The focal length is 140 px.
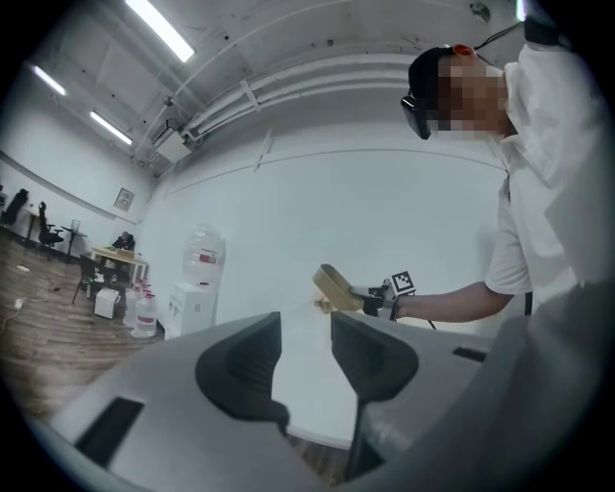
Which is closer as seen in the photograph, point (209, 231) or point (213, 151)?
point (209, 231)

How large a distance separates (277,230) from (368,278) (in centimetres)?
70.8

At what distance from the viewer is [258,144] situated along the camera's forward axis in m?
1.598

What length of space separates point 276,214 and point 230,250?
509mm

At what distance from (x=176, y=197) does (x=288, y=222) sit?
2457 millimetres

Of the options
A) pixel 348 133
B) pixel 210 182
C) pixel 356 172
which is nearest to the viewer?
pixel 356 172

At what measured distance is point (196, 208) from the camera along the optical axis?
5.189ft

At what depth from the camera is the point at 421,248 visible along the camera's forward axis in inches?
28.64

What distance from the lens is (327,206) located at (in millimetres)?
996

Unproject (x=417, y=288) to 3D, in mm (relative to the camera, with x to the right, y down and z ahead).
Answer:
(625, 258, 675)

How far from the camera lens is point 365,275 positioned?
0.789m

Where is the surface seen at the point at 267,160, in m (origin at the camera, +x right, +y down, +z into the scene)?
(-0.407, -0.866, 1.376)

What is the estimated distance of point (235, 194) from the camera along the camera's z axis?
1.367 meters

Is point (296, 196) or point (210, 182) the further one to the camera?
point (210, 182)

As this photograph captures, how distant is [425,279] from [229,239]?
1.481 metres

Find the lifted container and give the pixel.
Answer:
(336, 286)

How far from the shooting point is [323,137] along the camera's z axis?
1.277 meters

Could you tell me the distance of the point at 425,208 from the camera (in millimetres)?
781
